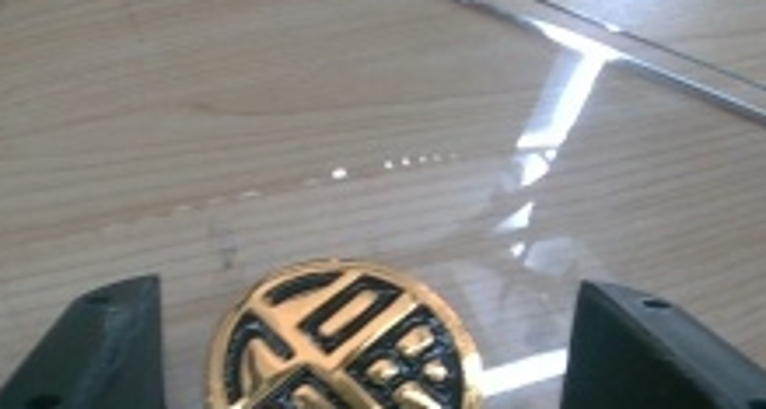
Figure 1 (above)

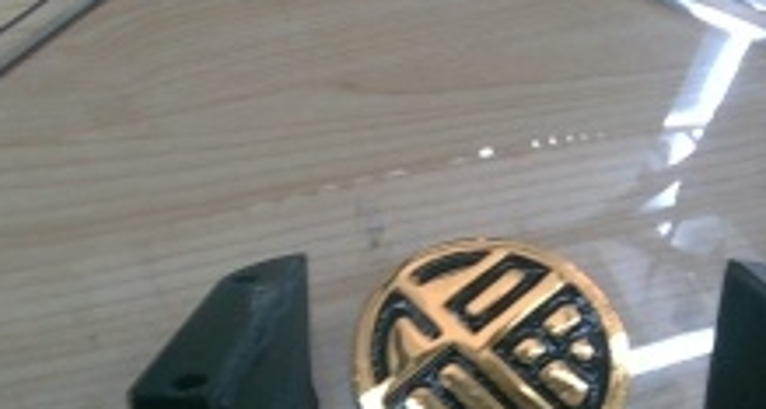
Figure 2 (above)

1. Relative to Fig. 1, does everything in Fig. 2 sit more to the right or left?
right
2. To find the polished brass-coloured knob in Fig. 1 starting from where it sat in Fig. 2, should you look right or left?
left
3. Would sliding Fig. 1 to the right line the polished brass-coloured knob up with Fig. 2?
yes
